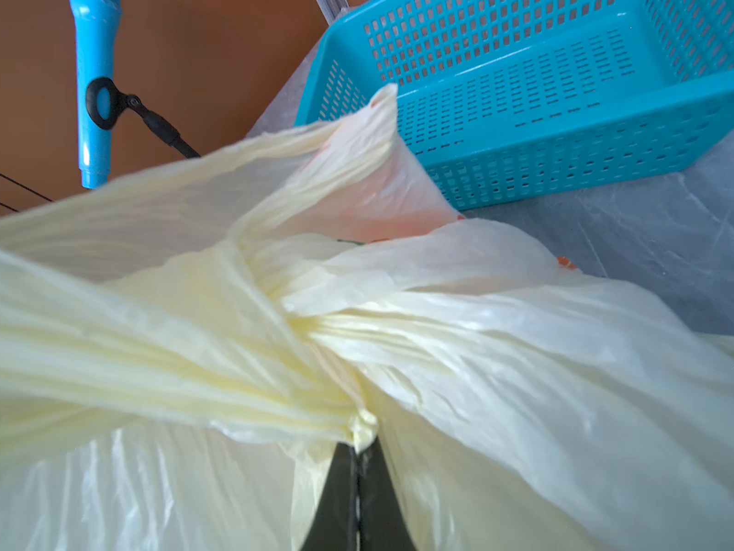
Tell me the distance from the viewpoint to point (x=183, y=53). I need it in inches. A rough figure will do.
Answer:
~20 in
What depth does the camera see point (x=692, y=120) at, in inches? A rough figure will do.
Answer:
~7 in
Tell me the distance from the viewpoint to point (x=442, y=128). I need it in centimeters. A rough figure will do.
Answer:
~37 cm
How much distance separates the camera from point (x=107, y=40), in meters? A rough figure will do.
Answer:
~0.35 m
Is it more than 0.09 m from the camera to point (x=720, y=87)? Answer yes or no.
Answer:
yes
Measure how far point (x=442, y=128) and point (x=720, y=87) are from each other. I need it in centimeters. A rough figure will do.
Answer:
~24 cm
